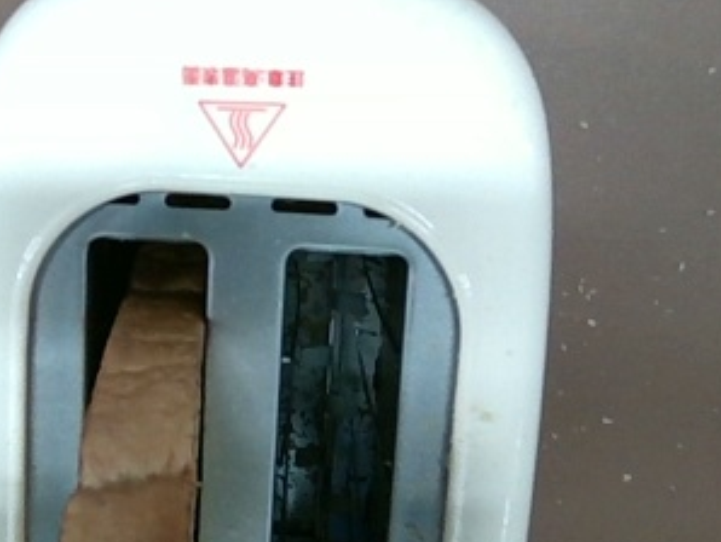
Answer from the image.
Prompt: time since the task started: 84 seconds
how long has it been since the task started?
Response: 84 seconds

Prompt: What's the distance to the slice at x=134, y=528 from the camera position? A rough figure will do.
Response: 137 mm

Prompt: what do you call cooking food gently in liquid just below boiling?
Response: simmering

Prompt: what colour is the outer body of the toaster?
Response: white

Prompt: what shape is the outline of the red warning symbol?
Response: it's a triangle.

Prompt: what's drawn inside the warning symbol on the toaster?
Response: wavy lines

